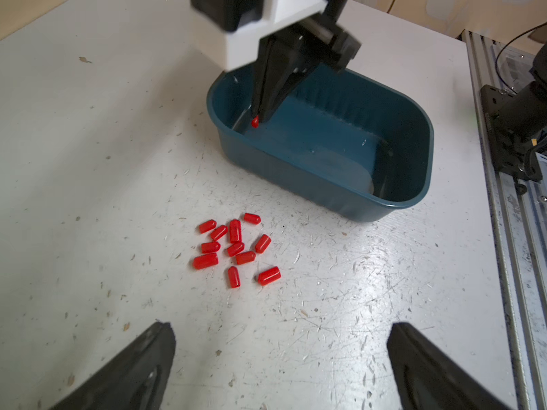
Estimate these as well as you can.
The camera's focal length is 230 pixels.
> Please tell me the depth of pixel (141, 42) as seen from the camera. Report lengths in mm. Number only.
355
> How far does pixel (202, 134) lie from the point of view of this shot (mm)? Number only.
295
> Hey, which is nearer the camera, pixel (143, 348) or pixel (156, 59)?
pixel (143, 348)
